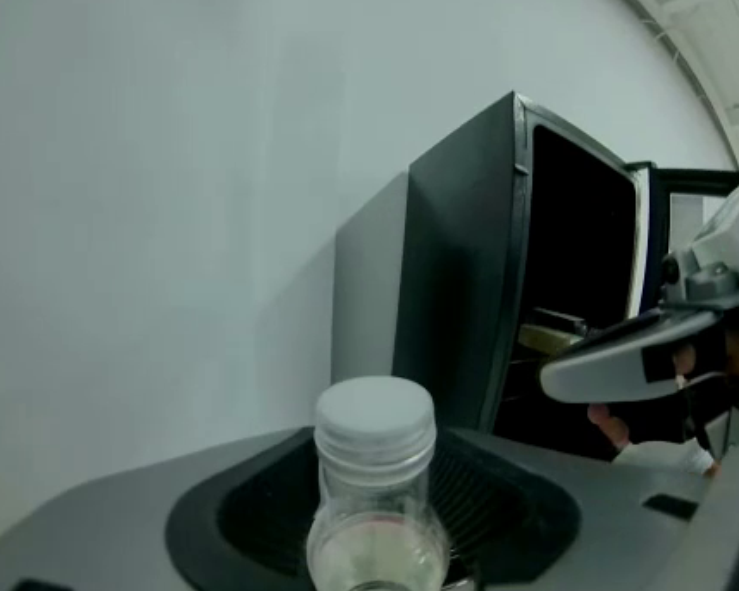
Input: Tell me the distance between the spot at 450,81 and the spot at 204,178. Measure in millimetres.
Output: Best guess: 653 mm.
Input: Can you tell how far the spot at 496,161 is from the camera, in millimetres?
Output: Around 302 mm.
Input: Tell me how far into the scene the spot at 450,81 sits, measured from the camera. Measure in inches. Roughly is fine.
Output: That's 23 in.
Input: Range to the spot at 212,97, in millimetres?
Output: Roughly 400 mm.
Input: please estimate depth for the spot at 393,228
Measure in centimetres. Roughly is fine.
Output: Maybe 61 cm.
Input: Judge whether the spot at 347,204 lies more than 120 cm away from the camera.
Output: No.
